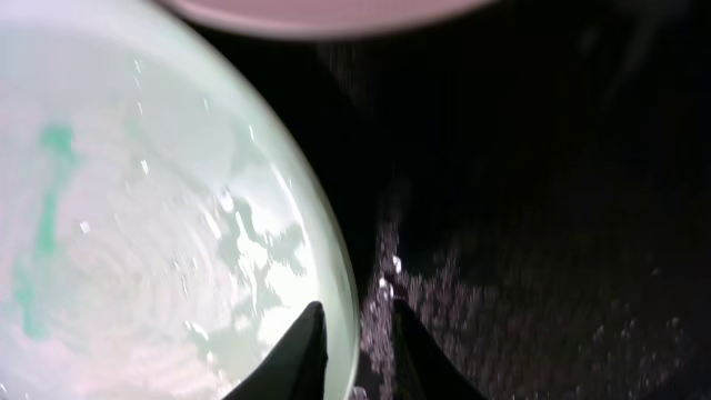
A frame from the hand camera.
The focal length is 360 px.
Prompt: To line the gripper up with the smeared plate at pixel <144, 200> along the image's horizontal axis, should it move left or right?
Response: left

Prompt: What horizontal direction in the frame should the tray at pixel <533, 222> be shifted so that it lines up with the gripper?
Response: left

